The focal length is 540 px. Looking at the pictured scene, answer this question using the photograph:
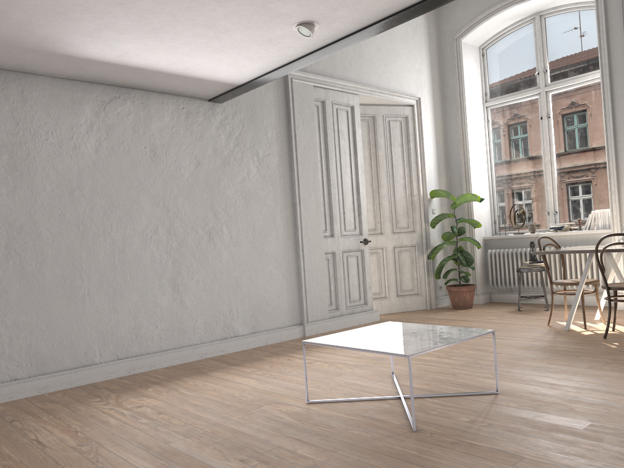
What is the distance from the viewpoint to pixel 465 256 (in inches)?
281

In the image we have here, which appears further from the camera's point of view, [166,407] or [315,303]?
[315,303]

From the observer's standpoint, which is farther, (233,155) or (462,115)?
(462,115)

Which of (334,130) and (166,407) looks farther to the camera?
(334,130)

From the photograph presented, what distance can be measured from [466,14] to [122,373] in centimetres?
644

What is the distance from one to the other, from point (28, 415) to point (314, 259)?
3.28 meters

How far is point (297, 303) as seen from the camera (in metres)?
5.86

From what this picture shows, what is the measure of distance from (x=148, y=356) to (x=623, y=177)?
17.9 feet

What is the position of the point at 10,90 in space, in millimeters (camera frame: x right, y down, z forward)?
(-2287, -1122, 4092)

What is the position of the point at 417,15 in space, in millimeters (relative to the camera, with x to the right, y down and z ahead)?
(692, -1461, 3539)

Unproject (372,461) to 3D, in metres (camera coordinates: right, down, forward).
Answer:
(0.27, 1.01, 2.44)

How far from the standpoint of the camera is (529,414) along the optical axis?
2921 millimetres

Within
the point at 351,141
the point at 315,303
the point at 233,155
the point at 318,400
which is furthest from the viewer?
the point at 351,141

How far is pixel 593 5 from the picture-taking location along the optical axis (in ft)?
22.3

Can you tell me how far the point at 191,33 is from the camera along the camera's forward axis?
3.61 m

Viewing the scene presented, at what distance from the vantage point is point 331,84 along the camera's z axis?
639 cm

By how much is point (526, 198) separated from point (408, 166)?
1738 millimetres

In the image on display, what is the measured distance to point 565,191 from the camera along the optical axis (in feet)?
23.5

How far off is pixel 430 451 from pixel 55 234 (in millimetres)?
3270

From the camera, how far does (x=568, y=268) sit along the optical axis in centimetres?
677

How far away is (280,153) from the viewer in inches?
229

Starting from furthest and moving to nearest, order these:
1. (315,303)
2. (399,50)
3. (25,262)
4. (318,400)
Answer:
(399,50) → (315,303) → (25,262) → (318,400)

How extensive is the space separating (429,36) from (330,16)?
15.7ft
